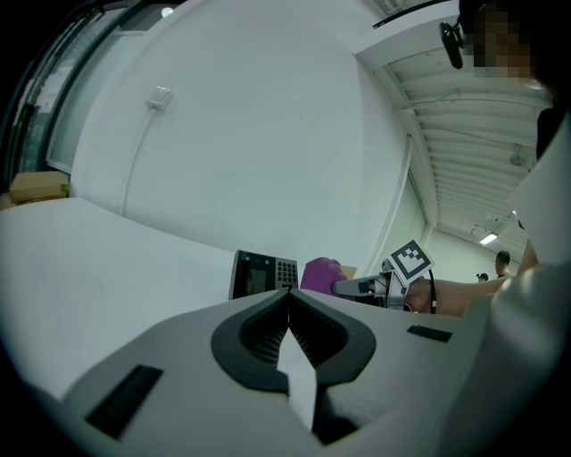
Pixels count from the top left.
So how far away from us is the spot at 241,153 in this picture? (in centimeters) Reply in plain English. Relative to the camera, the spot at 241,153 sits at a depth of 51.9 cm.
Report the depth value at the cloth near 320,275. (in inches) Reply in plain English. The camera sees the cloth near 320,275 at a depth of 11.3 in.
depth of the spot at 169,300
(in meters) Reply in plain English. The spot at 169,300 appears at a camera distance of 0.186 m.
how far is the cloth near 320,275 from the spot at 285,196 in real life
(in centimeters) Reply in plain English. From the spot at 285,196 to the cloth near 320,275 it is 47.2 cm.
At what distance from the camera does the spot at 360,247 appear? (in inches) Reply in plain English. The camera is separated from the spot at 360,247 by 45.8 in.
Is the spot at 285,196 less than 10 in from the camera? No.
